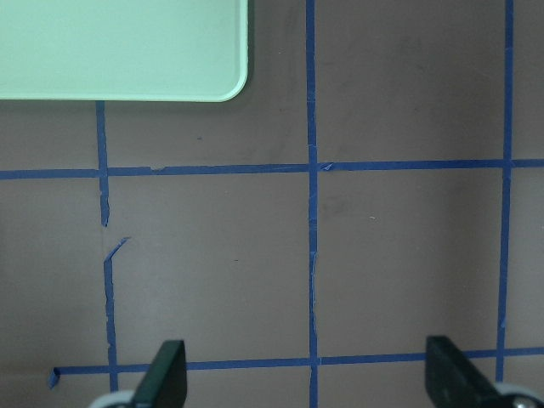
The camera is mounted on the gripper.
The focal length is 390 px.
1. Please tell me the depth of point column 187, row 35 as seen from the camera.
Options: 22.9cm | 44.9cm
44.9cm
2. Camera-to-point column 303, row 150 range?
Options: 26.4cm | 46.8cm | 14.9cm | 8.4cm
46.8cm
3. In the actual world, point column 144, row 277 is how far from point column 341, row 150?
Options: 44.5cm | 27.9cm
27.9cm
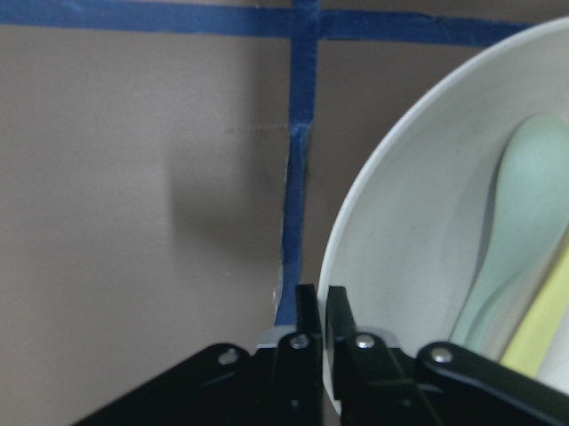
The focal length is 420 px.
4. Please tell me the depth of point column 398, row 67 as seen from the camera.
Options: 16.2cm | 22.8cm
16.2cm
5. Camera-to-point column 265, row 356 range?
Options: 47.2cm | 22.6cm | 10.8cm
10.8cm
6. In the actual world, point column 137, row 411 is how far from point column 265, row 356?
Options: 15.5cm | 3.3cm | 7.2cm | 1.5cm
3.3cm
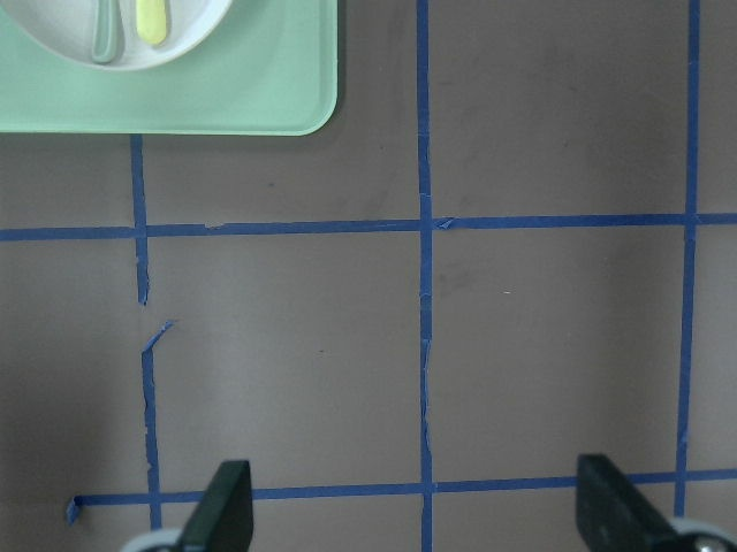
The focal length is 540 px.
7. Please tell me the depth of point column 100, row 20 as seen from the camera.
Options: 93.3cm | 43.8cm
43.8cm
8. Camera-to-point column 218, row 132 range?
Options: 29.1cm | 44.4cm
44.4cm
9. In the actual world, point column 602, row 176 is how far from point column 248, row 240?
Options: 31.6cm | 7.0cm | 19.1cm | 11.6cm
31.6cm
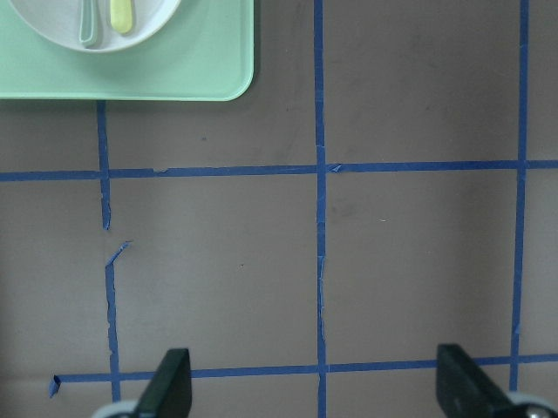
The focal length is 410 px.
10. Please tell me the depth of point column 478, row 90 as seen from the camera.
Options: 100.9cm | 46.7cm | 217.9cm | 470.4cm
46.7cm
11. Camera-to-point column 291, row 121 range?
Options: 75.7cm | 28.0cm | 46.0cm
46.0cm
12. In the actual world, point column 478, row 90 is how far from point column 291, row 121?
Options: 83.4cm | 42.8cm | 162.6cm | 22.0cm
22.0cm
